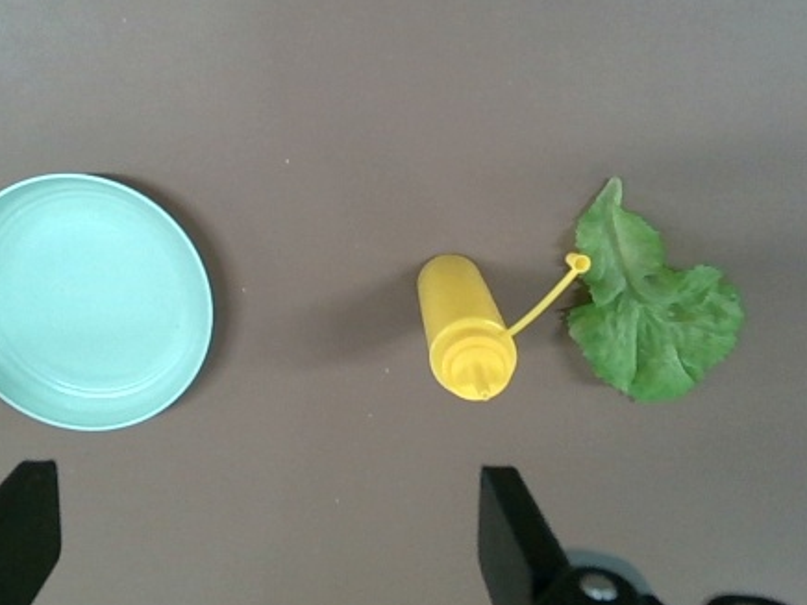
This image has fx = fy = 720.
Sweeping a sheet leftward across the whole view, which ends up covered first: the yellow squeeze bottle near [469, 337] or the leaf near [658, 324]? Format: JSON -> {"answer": "the leaf"}
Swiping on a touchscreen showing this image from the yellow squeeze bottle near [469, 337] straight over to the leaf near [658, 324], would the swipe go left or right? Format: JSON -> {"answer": "right"}
